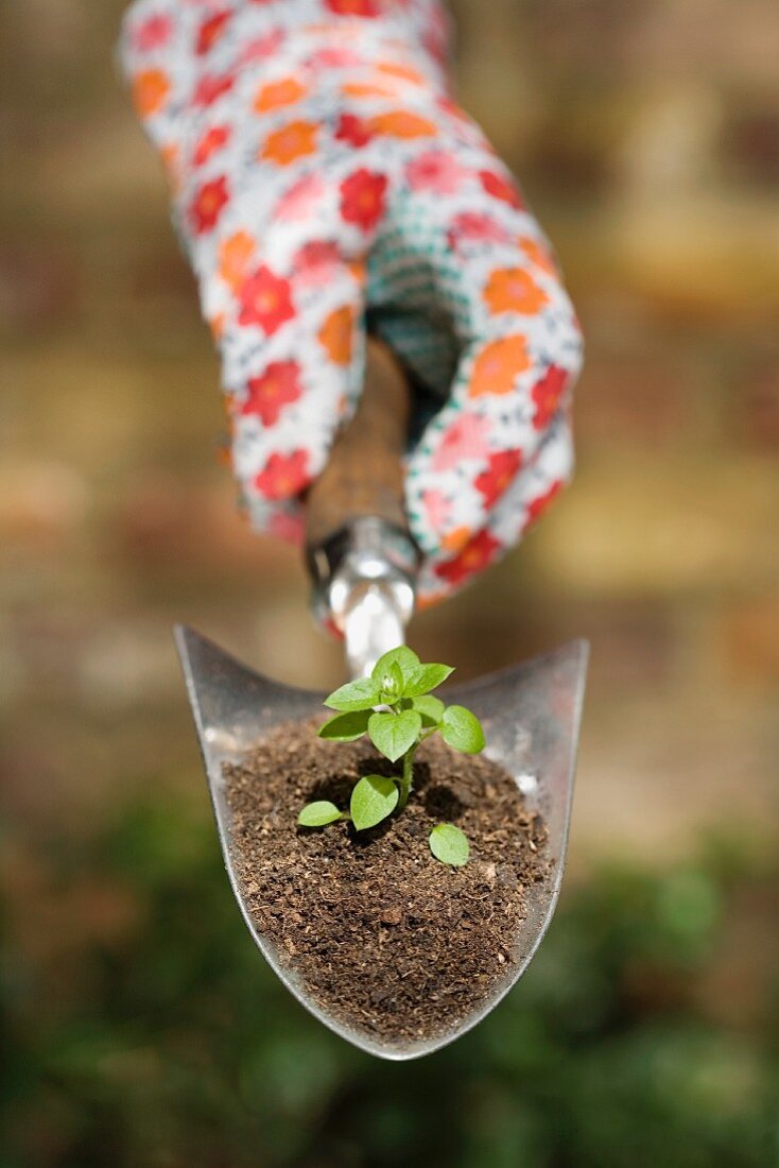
The depth at the trowel at (374,625) is 433 mm.
Measured in 3D, the distance from the small plant at (396,738) to the trowel handle at (364,520) is 77 mm.
The estimated distance from the leaf pair at (388,682) to the trowel at (374,625) is 35 mm.
Looking through the camera, the trowel handle at (364,520) is about 451 mm away.
Measured from the camera, the closer of pixel (428,32) and the leaf pair at (388,682) is the leaf pair at (388,682).
From the lens, the pile of soil at (383,880) is about 389 mm away.
